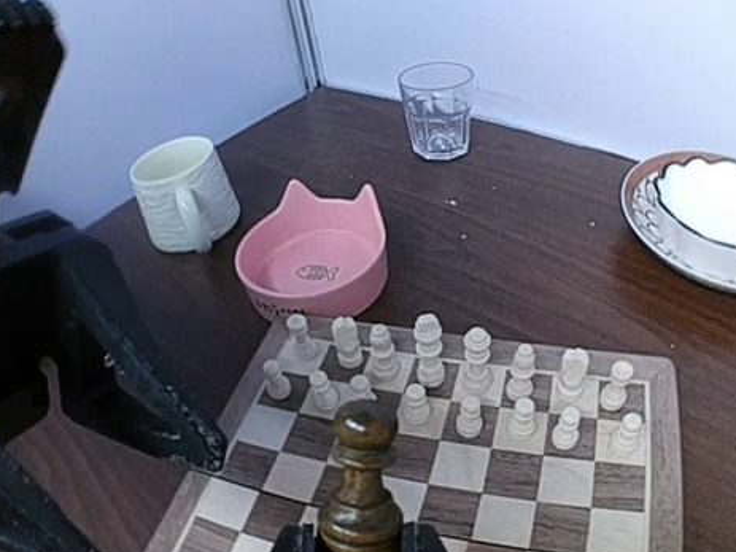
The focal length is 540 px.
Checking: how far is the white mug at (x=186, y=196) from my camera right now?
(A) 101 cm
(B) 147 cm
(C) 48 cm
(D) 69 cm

(C)

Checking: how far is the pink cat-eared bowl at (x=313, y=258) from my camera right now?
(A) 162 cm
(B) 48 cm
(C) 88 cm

(B)

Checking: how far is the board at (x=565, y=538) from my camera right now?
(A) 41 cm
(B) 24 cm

(B)

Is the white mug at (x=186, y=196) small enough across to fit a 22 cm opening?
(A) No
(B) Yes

(B)

